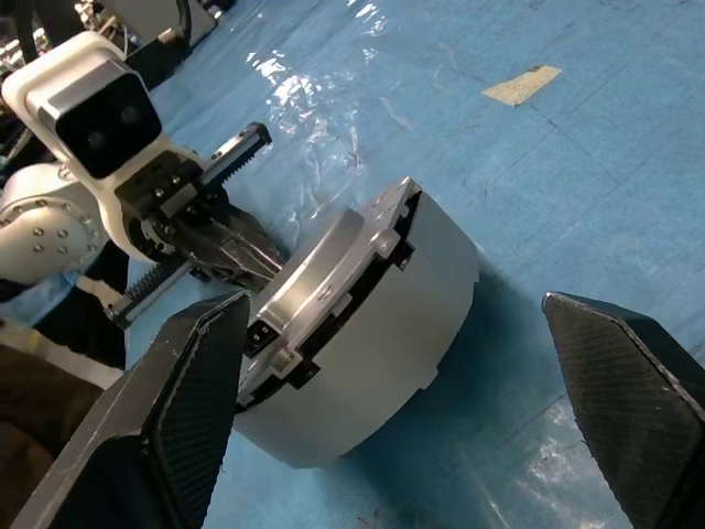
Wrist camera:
How far from the camera would you say the spot at pixel (345, 290) is in m?
0.100m
distance camera the spot at pixel (505, 449)
Report lengths in m.
0.123m
Depth ordering question: the spot at pixel (497, 319) in front of the spot at pixel (175, 355) relative to the camera? Yes or no?
No
Tell me how far it is between the spot at pixel (50, 169) and the spot at pixel (671, 252). Report lengths in m.
0.300m
depth check: the spot at pixel (671, 252) vs the spot at pixel (50, 169), which is farther
The spot at pixel (50, 169)
Tell me the distance between the spot at pixel (497, 319) and the spot at pixel (505, 449). Report lengths in m.
0.040m
Any idea how far the spot at pixel (175, 355) is from the spot at pixel (680, 420) in m?
0.075m
